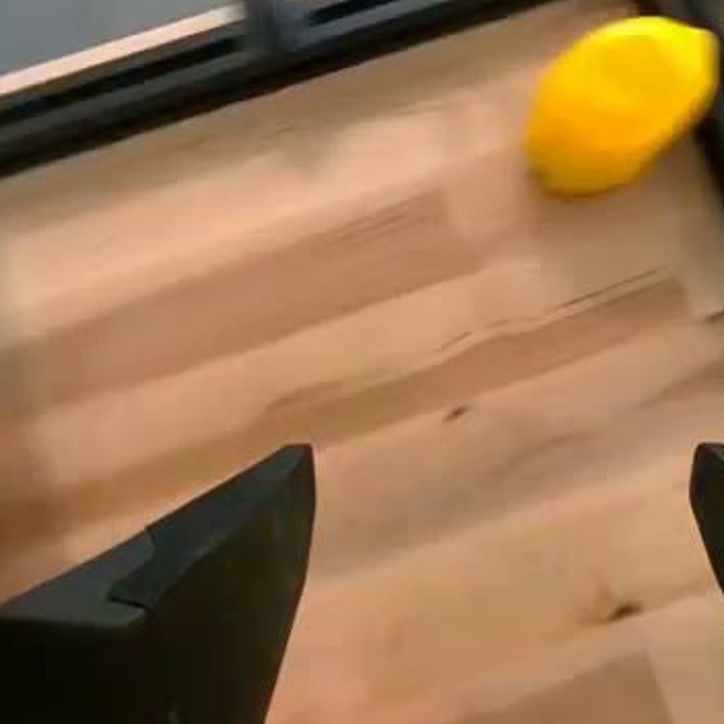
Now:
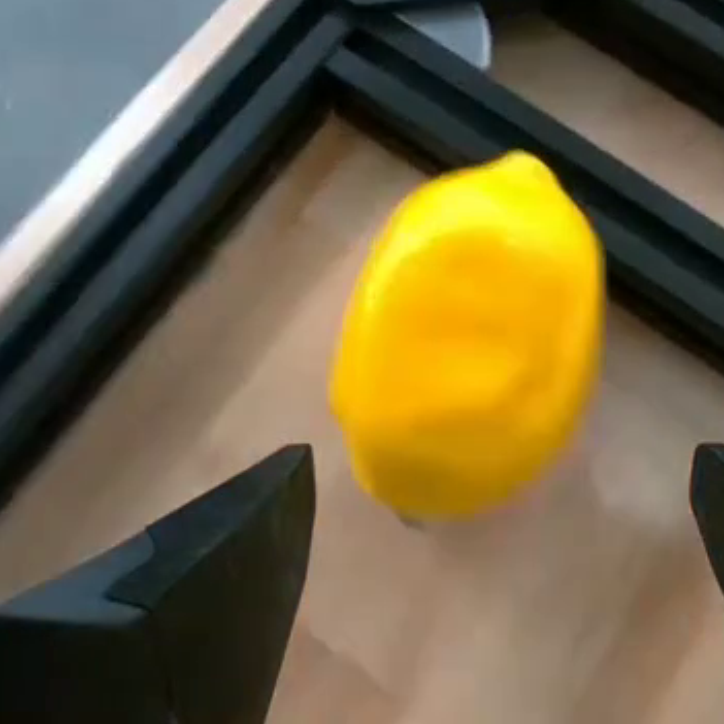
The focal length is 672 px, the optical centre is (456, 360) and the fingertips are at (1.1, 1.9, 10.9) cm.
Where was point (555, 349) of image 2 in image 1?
[656, 112]
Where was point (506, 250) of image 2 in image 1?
[657, 51]
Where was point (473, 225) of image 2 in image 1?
[651, 30]
